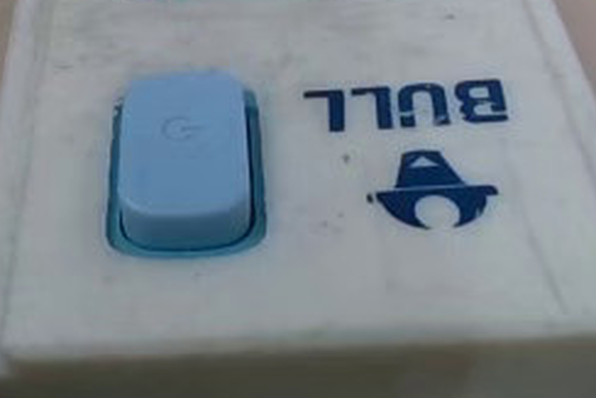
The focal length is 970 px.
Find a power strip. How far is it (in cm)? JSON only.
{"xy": [313, 255], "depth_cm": 7.3}
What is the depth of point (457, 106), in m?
0.08
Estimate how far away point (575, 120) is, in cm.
8.2
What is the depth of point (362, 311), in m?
0.07
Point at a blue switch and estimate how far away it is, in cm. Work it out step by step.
Pixel: (184, 133)
Opposite edges: (116, 161), (250, 161)
Span in pixels = 250 - 116 = 134 px
Actual span: about 1.0 cm
Distance from the camera = focal length * actual span / span in pixels = 970 * 1.0 / 134 = 7.2 cm
